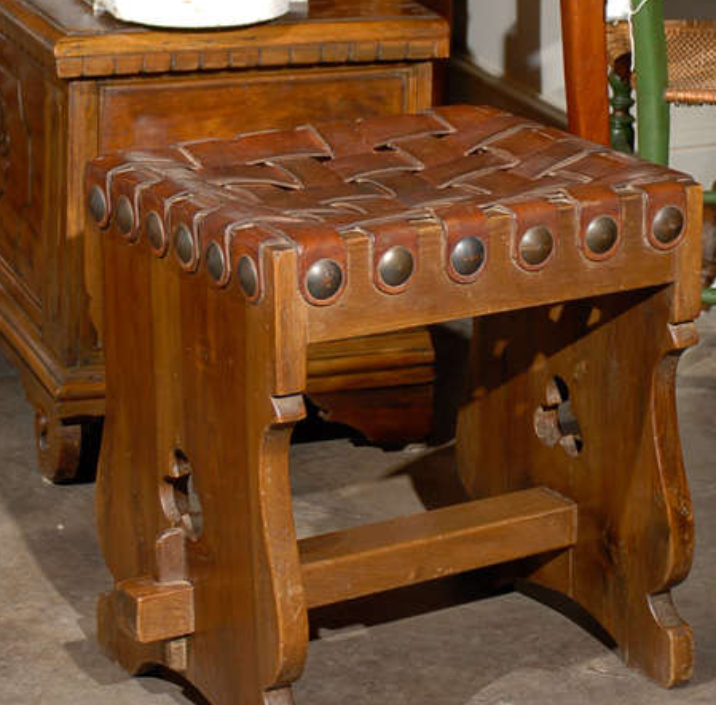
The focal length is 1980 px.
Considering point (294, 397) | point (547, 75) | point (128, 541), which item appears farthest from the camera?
point (547, 75)

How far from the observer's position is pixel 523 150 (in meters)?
2.16

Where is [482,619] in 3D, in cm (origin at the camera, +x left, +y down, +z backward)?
(-15, 32, -234)

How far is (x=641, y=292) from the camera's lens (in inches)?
83.4

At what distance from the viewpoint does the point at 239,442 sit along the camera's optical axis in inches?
75.6

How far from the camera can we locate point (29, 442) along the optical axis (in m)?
2.83

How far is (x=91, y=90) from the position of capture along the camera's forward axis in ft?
8.07

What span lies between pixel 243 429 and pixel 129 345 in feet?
0.87

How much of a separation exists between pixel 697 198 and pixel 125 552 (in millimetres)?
738

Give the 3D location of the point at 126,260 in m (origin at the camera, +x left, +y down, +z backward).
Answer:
(0.24, -0.10, -2.08)

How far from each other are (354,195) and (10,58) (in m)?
0.88

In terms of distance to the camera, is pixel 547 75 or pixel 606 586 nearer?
pixel 606 586

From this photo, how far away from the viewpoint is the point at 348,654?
225cm

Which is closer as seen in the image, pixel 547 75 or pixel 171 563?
pixel 171 563

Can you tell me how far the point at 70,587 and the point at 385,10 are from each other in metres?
0.86

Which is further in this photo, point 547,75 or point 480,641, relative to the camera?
point 547,75

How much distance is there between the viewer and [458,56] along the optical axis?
416cm

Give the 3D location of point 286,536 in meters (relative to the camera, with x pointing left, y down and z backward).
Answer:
(0.07, 0.18, -1.90)

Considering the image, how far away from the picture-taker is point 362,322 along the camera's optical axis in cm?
189

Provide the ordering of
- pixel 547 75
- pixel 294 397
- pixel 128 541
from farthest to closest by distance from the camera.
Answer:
pixel 547 75 > pixel 128 541 > pixel 294 397

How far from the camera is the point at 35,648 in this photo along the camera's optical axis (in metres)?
2.26

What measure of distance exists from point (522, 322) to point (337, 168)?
0.35 m

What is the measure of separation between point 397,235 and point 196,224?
0.65 feet
